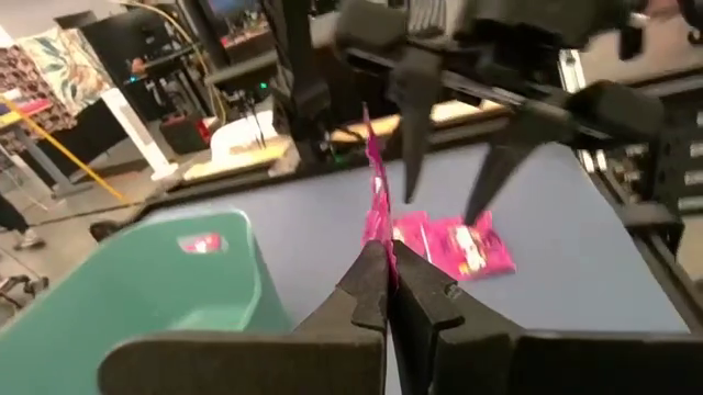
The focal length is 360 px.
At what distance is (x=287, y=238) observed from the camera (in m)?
0.48

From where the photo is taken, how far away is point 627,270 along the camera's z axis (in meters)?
0.28

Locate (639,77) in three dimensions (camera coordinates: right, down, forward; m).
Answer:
(0.390, -0.169, 0.480)

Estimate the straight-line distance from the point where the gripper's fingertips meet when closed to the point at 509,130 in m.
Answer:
0.15

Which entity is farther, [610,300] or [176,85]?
[176,85]

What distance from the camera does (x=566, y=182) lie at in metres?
0.39

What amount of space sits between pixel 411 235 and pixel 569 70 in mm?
274

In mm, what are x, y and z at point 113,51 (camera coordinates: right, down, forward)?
(-2661, -1664, 3896)

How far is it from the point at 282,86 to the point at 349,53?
0.31 meters

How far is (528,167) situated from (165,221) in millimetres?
410

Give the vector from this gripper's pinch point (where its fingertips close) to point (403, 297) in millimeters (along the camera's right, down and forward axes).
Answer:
(2, 4, -25)

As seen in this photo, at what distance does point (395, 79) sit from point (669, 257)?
0.853 feet

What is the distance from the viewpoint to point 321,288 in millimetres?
381

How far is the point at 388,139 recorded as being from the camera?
0.56 meters

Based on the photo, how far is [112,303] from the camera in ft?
1.14

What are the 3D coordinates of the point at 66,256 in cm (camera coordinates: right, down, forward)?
(-242.9, 46.5, 297.2)

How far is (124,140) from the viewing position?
181.83 inches

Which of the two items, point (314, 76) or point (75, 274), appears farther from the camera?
point (314, 76)

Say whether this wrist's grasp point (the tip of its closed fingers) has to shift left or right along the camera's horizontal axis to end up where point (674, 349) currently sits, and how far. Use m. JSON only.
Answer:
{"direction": "right", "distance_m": 0.021}

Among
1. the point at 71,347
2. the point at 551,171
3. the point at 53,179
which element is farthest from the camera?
the point at 53,179

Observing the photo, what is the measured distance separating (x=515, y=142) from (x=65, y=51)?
5.00m

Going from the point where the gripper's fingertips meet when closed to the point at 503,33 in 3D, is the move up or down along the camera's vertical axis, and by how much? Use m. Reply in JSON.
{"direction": "up", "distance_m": 0.105}

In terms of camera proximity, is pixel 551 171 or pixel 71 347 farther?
pixel 551 171

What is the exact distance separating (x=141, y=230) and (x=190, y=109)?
462.0 centimetres

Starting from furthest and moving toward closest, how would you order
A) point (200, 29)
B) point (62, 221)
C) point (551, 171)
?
point (62, 221), point (200, 29), point (551, 171)

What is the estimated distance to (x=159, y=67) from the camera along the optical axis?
13.354ft

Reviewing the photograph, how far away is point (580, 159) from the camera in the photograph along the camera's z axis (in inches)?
16.00
